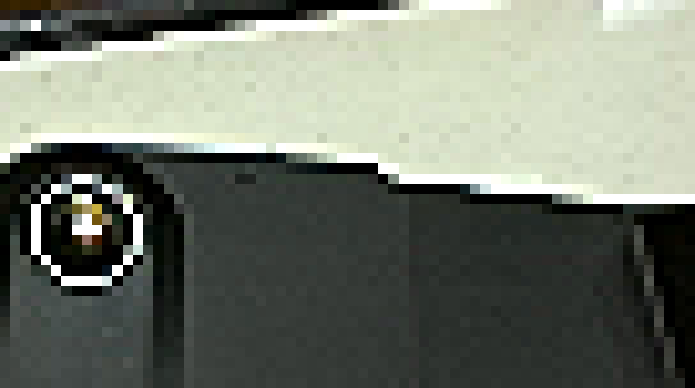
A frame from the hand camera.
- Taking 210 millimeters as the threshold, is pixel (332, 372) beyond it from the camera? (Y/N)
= Y
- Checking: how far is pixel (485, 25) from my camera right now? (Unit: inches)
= 35.2
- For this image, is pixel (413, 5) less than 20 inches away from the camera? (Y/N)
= N
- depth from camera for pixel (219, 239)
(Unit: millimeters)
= 473
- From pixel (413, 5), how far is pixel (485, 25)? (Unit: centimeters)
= 7.3
